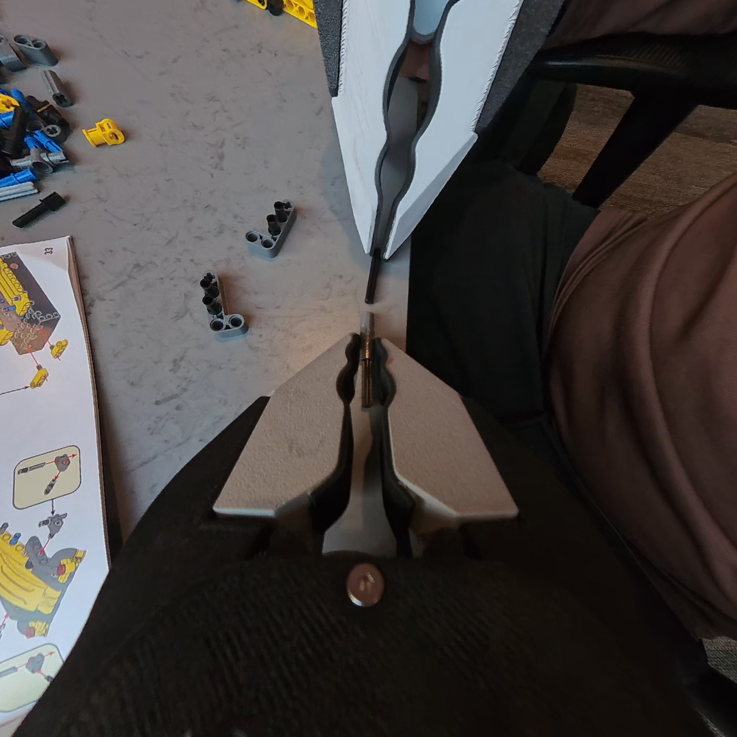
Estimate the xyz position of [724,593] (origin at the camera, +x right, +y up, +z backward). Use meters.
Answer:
(0.221, -0.140, -0.192)

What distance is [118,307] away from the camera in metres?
0.14

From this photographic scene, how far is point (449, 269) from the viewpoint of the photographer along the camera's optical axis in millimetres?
283

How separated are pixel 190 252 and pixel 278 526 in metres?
0.15

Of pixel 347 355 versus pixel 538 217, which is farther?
pixel 538 217

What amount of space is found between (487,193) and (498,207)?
17mm

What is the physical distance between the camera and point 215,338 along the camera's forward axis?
14.6 centimetres

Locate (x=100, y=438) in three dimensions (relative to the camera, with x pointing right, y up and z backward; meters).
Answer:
(-0.112, -0.029, -0.129)

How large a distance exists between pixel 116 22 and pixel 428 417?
28.8 cm

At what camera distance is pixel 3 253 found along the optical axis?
139mm

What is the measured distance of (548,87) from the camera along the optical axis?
1.976ft

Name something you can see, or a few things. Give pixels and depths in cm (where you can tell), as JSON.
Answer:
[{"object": "grey sleeve", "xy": [366, 331]}, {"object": "counter", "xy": [199, 119], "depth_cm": 17.3}]

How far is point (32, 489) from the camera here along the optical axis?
0.380 ft

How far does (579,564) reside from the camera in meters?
0.06

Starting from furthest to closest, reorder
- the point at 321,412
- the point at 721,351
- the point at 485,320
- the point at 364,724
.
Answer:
1. the point at 485,320
2. the point at 721,351
3. the point at 321,412
4. the point at 364,724

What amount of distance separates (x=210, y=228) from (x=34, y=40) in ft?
0.45

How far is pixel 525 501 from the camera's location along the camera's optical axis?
6.6 cm

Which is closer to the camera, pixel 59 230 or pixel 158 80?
pixel 59 230
